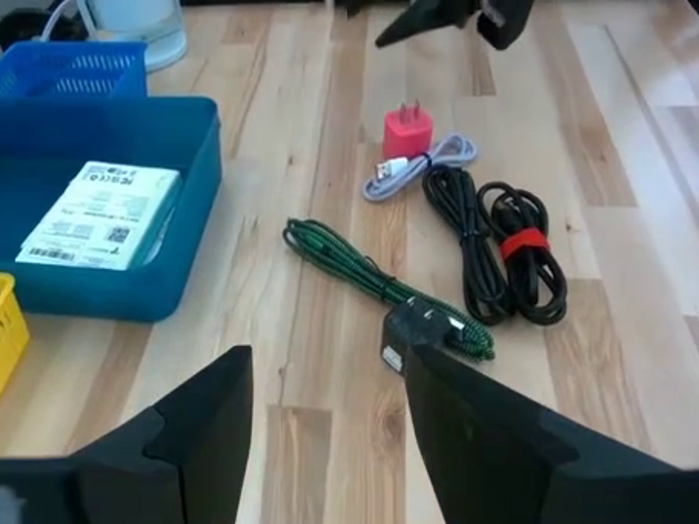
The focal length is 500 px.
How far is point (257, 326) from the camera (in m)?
0.345
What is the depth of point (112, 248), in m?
0.352
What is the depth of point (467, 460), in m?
0.079
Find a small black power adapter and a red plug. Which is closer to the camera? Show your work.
Small black power adapter: pixel (417, 323), depth ≈ 28.9 cm
Red plug: pixel (406, 143), depth ≈ 40.6 cm
Depths: 28.9 < 40.6
Closer to the camera: small black power adapter
